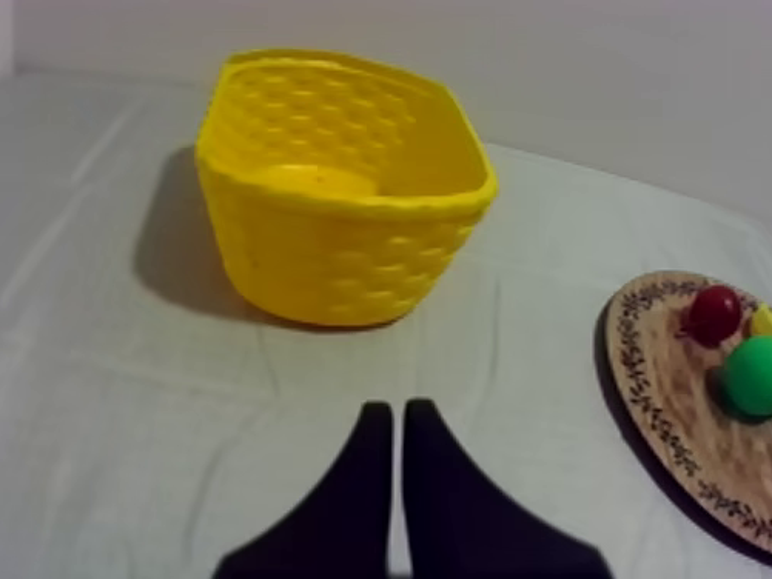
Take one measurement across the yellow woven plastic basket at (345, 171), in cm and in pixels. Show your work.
True size ~ 17.6 cm
Opposite edges: (196, 145), (466, 235)
Size in the image = sqrt((466 - 196)**2 + (235 - 145)**2) = 285 px
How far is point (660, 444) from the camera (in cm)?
37.7
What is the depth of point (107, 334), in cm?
35.7
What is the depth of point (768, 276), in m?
0.658
